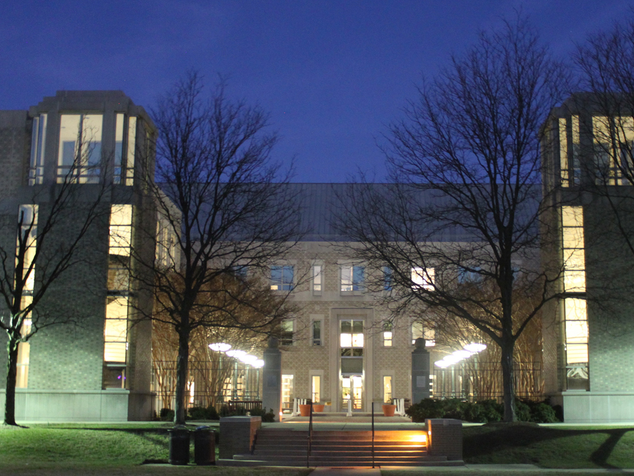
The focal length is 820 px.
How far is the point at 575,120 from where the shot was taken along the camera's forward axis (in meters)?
31.2

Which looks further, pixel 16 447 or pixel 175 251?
pixel 175 251

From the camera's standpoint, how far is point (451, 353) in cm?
4895

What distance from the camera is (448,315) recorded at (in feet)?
139

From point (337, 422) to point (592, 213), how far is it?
1264 centimetres

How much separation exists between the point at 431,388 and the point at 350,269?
9.27 meters

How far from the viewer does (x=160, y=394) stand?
39.0 metres

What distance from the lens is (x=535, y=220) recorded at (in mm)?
27000

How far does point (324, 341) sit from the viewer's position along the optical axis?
2073 inches

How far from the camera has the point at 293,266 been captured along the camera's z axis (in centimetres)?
5184

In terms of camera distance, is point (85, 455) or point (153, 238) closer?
point (85, 455)

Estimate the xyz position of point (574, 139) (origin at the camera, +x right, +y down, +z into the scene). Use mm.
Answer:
(10023, -3849, 31542)

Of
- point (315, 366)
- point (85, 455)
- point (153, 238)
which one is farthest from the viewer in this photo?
point (315, 366)

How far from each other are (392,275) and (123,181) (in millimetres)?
12218

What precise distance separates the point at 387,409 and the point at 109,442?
1633 centimetres

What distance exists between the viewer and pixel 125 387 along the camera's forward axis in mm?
32046

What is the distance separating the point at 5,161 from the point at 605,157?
24.2 metres

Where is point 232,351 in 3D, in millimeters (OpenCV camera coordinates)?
(-4546, 6066, 44104)

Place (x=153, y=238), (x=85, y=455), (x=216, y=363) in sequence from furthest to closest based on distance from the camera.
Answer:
(x=216, y=363), (x=153, y=238), (x=85, y=455)

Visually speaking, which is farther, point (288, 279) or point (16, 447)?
point (288, 279)

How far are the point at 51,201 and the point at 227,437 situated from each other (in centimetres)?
1351

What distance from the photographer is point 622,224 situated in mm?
31041

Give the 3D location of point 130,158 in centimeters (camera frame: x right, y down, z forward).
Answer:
(-773, -332, 3434)
